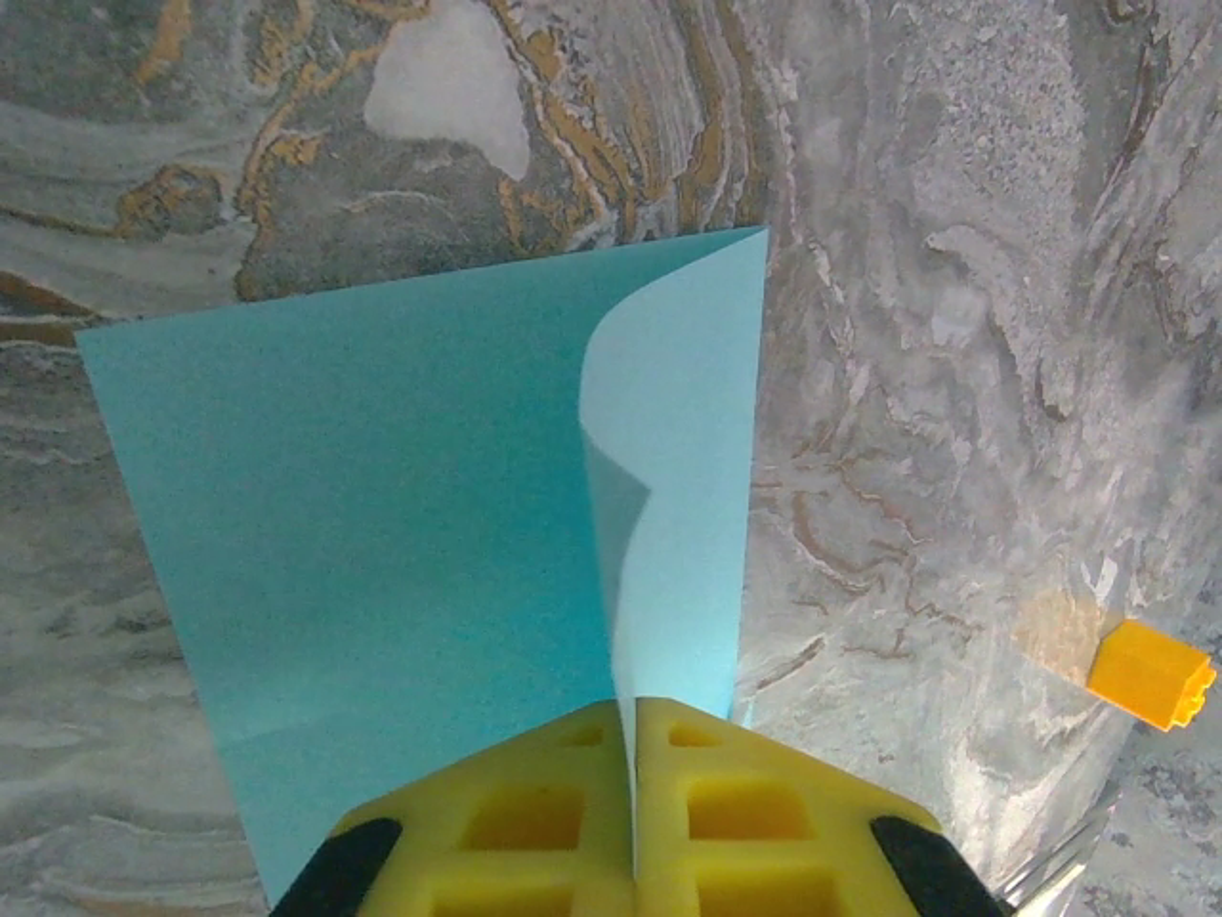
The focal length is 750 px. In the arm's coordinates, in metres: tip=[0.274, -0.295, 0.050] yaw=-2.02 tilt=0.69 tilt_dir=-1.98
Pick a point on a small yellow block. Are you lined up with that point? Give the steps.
Small yellow block: pixel (1150, 673)
Spot straight below the gripper: (498, 621)
Offset right in the image ≈ 0.336 m
Offset up in the image ≈ -0.175 m
Image right, in the arm's axes = (cos(yaw), sin(yaw)) = (cos(-2.02), sin(-2.02)) = (-0.434, -0.901)
Image up, in the arm's axes = (-sin(yaw), cos(yaw)) = (0.901, -0.434)
Move = offset right * image right + offset up * image up = 0.336 * (-0.434, -0.901) + (-0.175) * (0.901, -0.434) = (-0.303, -0.227) m
Target = tip + move = (0.274, -0.295) + (-0.303, -0.227) = (-0.029, -0.522) m
Distance to move = sqrt((-0.303)^2 + (-0.227)^2) = 0.379 m
Lined up (within 0.02 m)? 0.379 >= 0.02, so no
